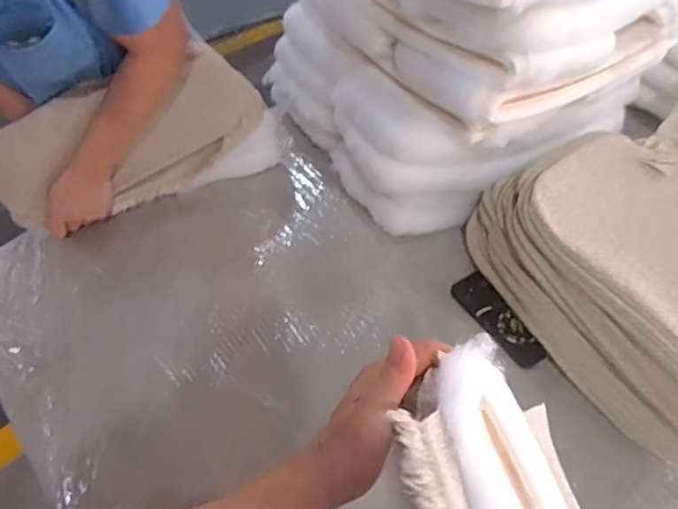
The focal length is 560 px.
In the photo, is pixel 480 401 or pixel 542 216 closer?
pixel 480 401

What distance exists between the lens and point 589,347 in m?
0.718

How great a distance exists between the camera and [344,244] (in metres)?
0.949

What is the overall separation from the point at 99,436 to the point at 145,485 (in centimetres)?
9.3

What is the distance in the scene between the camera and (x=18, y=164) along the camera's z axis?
0.889 m

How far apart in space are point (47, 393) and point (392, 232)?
553 millimetres

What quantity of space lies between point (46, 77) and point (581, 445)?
861mm

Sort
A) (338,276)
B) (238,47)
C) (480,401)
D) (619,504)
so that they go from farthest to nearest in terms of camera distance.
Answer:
(238,47) → (338,276) → (619,504) → (480,401)

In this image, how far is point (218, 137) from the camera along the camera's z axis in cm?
94.4

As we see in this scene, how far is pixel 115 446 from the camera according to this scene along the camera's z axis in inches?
28.49

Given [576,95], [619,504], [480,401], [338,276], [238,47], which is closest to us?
[480,401]

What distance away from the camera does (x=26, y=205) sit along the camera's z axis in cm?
92.3

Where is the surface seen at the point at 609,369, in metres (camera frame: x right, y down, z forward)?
(0.336, 0.143, 0.700)

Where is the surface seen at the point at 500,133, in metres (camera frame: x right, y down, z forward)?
(0.214, -0.160, 0.743)

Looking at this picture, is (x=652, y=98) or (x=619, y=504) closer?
(x=619, y=504)

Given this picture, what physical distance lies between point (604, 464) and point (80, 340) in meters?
0.730

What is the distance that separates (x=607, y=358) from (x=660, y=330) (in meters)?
0.090

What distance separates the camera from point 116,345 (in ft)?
2.644

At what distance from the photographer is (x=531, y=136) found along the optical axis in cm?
82.8

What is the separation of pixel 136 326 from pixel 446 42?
58.2cm

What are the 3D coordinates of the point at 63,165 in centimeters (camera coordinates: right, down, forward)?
(-44.4, -14.4, 90.1)

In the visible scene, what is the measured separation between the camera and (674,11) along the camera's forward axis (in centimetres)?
75.0

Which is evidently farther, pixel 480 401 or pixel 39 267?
pixel 39 267
